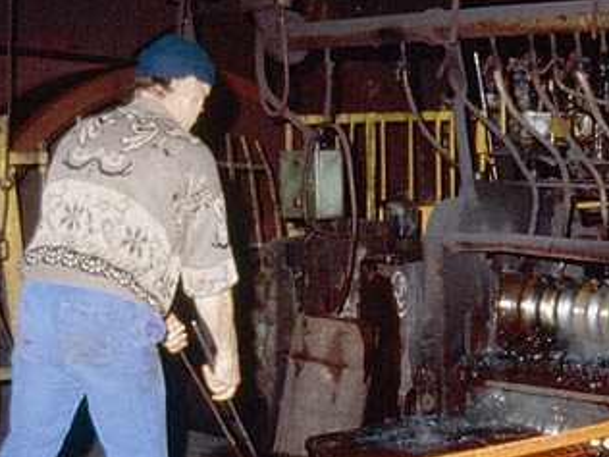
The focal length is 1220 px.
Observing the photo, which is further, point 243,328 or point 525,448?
point 243,328

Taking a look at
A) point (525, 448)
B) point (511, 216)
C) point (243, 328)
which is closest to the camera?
point (525, 448)

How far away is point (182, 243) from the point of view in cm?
492

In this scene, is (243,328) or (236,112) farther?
(236,112)

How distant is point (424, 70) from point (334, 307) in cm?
619

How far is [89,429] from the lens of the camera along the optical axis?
28.7 feet

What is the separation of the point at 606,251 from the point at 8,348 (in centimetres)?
478

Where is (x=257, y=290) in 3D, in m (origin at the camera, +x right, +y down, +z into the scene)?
(-0.35, 0.46, 9.12)

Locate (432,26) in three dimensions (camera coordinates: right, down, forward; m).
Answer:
(0.78, -1.22, 7.48)

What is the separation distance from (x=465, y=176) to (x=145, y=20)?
4.42m

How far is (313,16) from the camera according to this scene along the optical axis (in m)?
9.48

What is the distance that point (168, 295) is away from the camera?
4.94m

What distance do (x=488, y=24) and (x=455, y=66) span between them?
386 millimetres

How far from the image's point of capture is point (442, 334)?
25.6 feet

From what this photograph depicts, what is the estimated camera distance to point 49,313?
473 cm

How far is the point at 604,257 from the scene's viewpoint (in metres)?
6.71

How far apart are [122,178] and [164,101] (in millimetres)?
488

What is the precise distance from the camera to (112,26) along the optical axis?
11.0 metres

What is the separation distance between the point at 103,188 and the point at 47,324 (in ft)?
1.86

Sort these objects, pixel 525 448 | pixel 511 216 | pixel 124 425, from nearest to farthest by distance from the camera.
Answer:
pixel 124 425
pixel 525 448
pixel 511 216

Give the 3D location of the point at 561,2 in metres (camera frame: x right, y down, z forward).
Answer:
(1.45, -1.27, 6.89)

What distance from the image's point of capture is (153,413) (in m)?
4.76

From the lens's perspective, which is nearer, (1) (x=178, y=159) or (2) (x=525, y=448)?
(1) (x=178, y=159)
